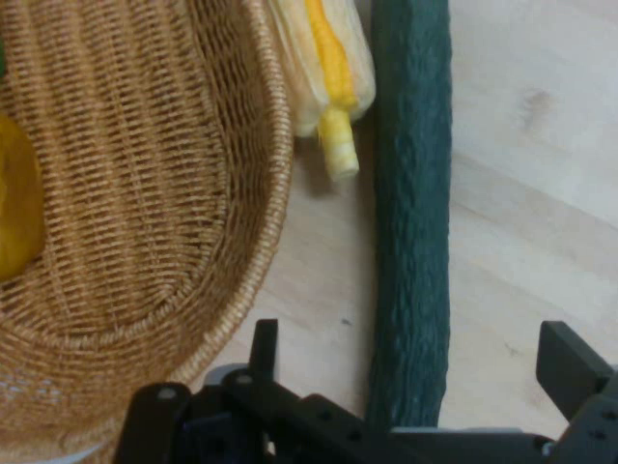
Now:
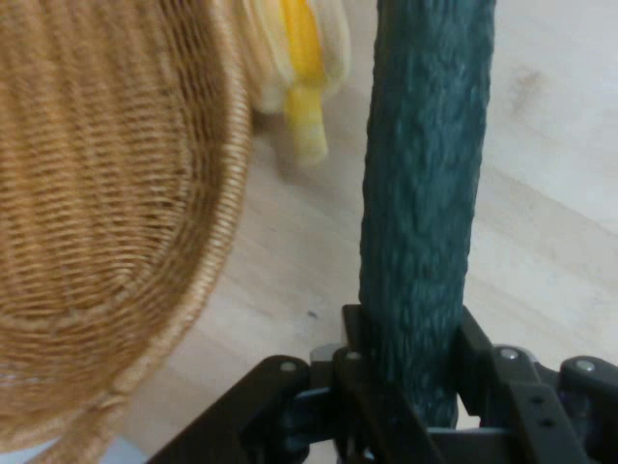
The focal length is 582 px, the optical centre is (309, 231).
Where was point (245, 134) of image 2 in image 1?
[290, 146]
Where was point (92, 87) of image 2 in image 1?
[136, 120]
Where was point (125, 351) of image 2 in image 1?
[169, 361]
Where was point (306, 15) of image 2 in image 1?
[337, 44]
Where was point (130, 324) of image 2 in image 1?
[172, 336]
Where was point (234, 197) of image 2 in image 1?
[280, 202]
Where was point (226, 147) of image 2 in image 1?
[273, 157]
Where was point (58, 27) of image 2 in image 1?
[103, 67]
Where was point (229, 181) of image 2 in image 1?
[276, 187]
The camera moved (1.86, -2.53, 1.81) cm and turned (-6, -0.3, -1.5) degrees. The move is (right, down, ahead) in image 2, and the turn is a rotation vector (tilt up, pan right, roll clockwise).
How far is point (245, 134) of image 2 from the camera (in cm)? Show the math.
Same point in image 1: (290, 146)
Lens distortion: small
With the camera's turn undone = (290, 146) rotated by (6, 0.3, 1.5) degrees = (296, 82)
Shift in y = 82 - 134 = -52 px
Pixels from centre = 82 - 231 = -149 px
Depth = (focal length * move down - pixels from centre * move ahead) / shift = (582 * (-2.53) - (-149) * 1.81) / (-52) = (-1472.46 - (-269.69)) / (-52) = -1202.77 / (-52) = 23.1 cm
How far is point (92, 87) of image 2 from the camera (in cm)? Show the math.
Same point in image 1: (136, 120)
Lens distortion: small
With the camera's turn undone = (136, 120) rotated by (6, 0.3, 1.5) degrees = (139, 51)
Shift in x = 139 - 92 = 47 px
Pixels from centre = 139 - 309 = -170 px
Depth = (focal length * move right - pixels from centre * move ahead) / shift = (582 * 1.86 - (-170) * 1.81) / 47 = (1082.52 - (-307.7)) / 47 = 1390.22 / 47 = 29.6 cm
